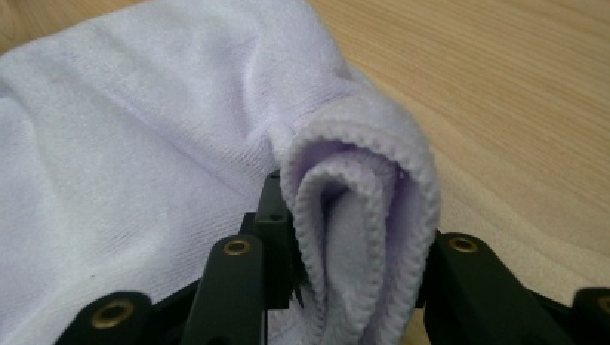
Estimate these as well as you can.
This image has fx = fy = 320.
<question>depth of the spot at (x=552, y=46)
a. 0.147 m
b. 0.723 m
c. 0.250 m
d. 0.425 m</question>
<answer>a</answer>
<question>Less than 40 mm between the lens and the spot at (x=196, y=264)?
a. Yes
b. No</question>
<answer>b</answer>
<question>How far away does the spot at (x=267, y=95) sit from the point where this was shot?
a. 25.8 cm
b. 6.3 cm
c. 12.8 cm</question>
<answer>c</answer>
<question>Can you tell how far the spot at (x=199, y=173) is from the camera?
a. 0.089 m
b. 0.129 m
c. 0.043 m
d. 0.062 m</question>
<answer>b</answer>
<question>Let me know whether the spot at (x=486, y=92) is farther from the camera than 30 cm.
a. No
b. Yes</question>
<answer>a</answer>
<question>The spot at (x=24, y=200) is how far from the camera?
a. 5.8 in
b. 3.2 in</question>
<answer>a</answer>
